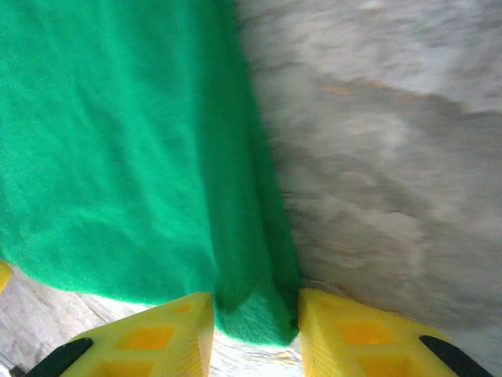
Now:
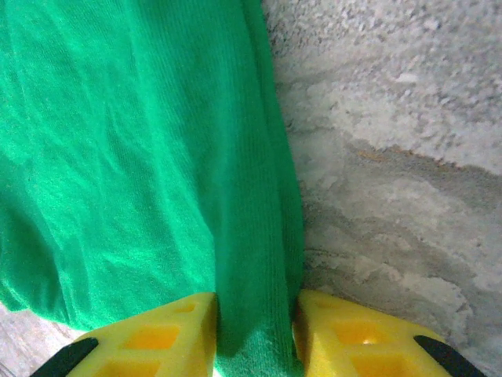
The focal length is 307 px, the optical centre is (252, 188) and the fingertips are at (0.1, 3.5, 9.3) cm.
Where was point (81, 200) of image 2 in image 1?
[50, 157]
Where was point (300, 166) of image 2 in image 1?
[269, 106]
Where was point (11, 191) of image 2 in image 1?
out of view
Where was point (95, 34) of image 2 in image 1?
out of view
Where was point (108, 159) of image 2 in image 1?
[79, 113]
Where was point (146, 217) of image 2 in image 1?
[115, 173]
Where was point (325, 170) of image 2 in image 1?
[294, 108]
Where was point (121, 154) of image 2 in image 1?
[91, 108]
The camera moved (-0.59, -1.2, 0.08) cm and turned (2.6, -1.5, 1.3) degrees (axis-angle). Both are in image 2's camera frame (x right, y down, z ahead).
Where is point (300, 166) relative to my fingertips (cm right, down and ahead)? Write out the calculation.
In image 1: (269, 106)
Lens distortion: small
With the camera's turn undone = (269, 106) rotated by (-2.6, 1.5, -1.3) degrees = (275, 120)
Disparity in y = 120 - 166 = -46 px
Pixels from centre = 120 - 188 = -68 px
Depth = (focal length * move down - pixels from centre * move ahead) / disparity = (307 * (-1.2) - (-68) * 0.08) / (-46) = (-368.4 - (-5.44)) / (-46) = -362.96 / (-46) = 7.9 cm
Right of the camera = (x - centre x) * depth / focal length = (300 - 252) * 7.9 / 307 = 1.2 cm
Down from the camera = (y - centre y) * depth / focal length = (166 - 188) * 7.9 / 307 = -0.6 cm
Offset = (right, down, depth) - fingertips = (1.2, -0.6, 7.9) - (0.1, 3.5, 9.3) = (1.1, -4.1, -1.4) cm
Between the fingers? no
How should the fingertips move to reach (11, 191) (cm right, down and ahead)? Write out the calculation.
In image 1: out of view, so can't triangulate
Depth by eye: about 16.0 cm
Right of the camera: about -12.7 cm
Down from the camera: about 0.1 cm
Offset = (right, down, depth) - fingertips = (-12.7, 0.1, 16.0) - (0.1, 3.5, 9.3) = (-12.8, -3.4, 6.7) cm
Between the fingers? no
